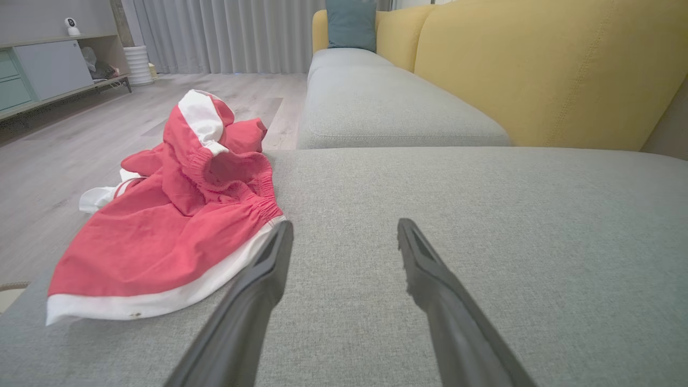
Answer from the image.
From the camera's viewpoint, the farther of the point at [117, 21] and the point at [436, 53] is the point at [117, 21].
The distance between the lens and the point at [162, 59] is 3.23 m.
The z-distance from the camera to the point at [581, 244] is 0.25 m.
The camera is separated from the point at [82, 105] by 2.05 m.
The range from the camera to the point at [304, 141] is 0.67 m.
